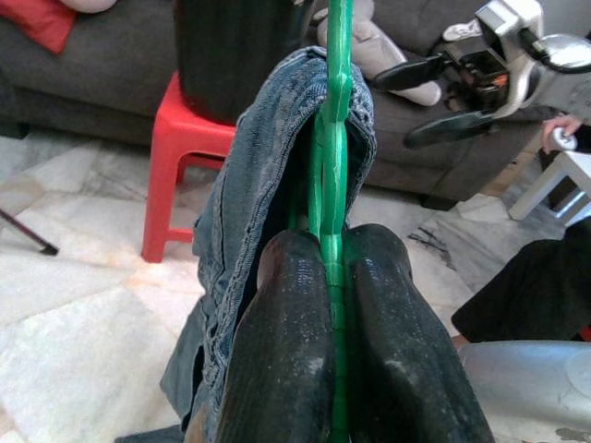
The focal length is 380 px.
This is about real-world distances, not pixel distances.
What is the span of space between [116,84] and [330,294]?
1076 mm

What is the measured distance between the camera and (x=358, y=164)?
11.0 cm

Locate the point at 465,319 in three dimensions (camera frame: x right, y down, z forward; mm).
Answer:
(386, 225, 834)

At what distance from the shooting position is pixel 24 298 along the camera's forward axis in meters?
0.813

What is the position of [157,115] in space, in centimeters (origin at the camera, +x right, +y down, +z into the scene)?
(-28.1, -21.3, 76.1)

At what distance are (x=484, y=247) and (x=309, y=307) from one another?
4.810 ft

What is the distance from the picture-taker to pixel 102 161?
3.745ft

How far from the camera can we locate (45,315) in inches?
31.56

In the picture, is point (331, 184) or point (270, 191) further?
point (270, 191)

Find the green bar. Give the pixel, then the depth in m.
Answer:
(330, 138), 0.085 m

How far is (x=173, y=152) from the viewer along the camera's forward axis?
0.786 m

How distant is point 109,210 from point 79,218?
0.074 m

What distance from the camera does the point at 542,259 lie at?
682 mm

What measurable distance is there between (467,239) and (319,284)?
1438mm

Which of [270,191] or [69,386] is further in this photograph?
[69,386]

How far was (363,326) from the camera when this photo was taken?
62 mm

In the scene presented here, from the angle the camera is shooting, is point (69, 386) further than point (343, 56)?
Yes

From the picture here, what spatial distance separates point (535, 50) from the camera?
283mm
